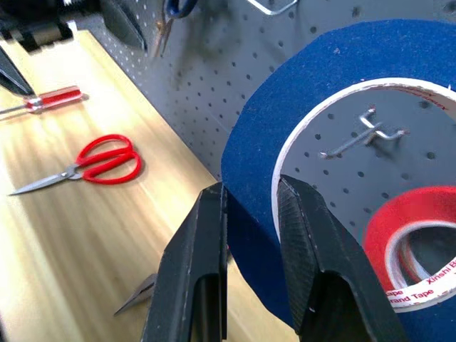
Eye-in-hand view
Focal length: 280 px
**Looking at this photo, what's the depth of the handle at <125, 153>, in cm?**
43.0 cm

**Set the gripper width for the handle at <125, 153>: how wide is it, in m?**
0.076 m

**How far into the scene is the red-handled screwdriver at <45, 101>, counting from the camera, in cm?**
46.8 cm

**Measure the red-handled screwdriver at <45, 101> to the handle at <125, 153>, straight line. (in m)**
0.180 m

